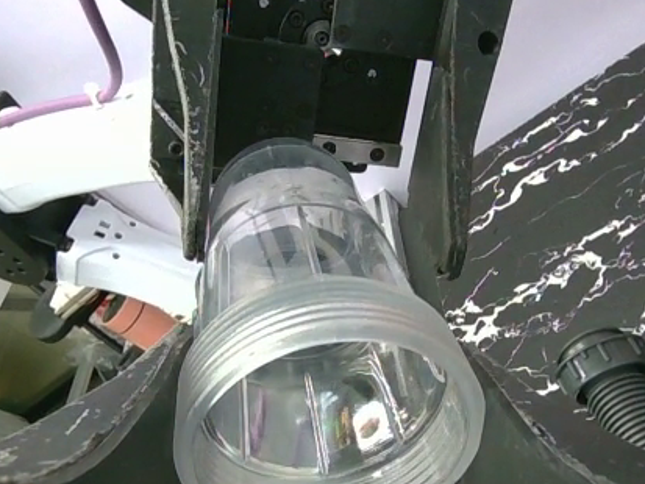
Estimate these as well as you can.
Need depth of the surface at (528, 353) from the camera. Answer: 20.7 in.
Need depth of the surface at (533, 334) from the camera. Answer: 21.0 in.
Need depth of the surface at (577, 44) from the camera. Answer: 27.3 in.
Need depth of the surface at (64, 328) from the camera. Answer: 71.6 in.
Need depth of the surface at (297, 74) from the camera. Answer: 8.9 in.
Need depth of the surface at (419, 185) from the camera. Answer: 8.8 in.
